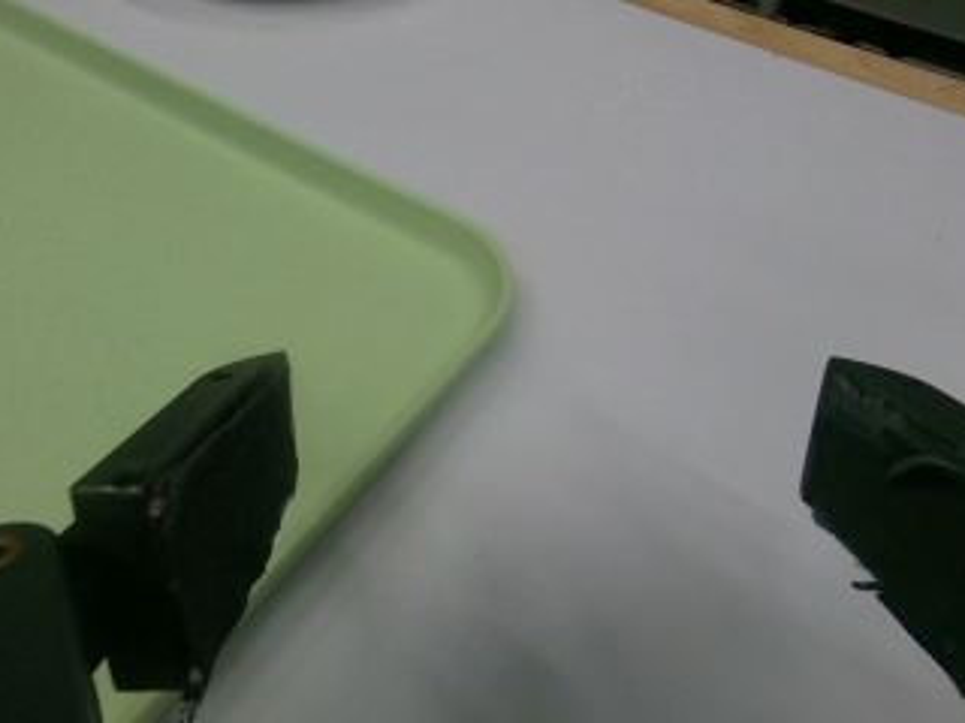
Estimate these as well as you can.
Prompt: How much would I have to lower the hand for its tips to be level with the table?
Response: 5.6 cm.

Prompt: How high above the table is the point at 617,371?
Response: 0.0 cm.

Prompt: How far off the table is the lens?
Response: 14.6 cm.

